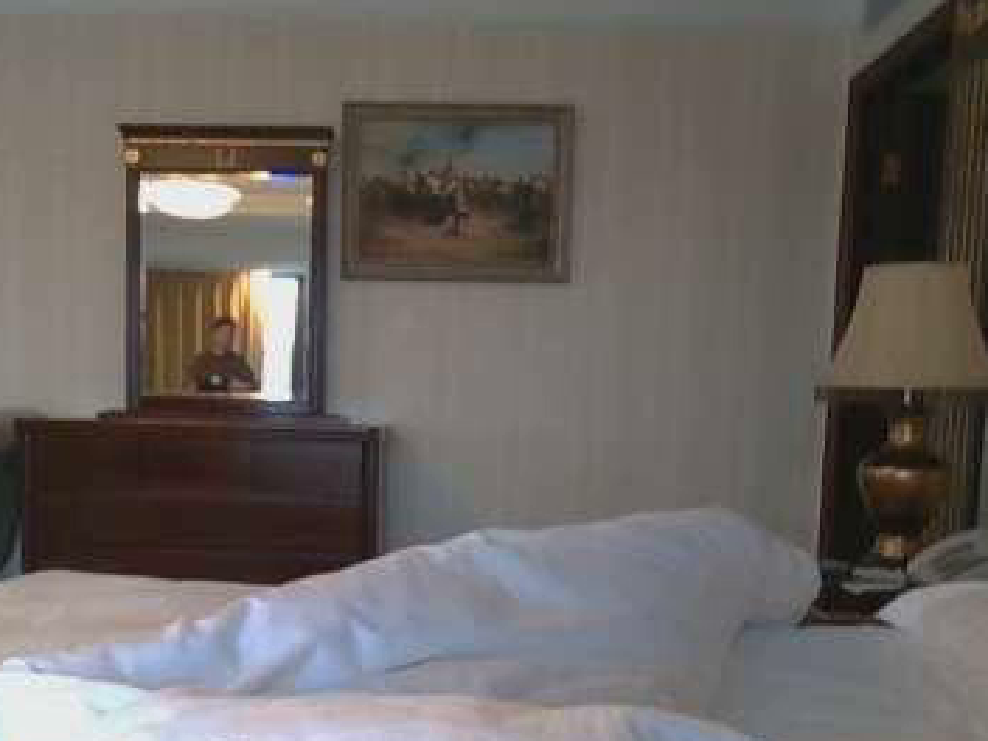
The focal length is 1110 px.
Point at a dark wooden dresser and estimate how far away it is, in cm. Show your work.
Position in the image: (164, 495)
Edge pixels: (27, 493), (381, 502)
Span in pixels = sqrt((381 - 27)^2 + (502 - 493)^2) = 354 px
Real span: about 107.8 cm
Depth = focal length * real span / span in pixels = 1110 * 107.8 / 354 = 338.0 cm
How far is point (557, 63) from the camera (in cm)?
359.4
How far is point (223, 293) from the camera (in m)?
3.685
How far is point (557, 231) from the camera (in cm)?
365.0
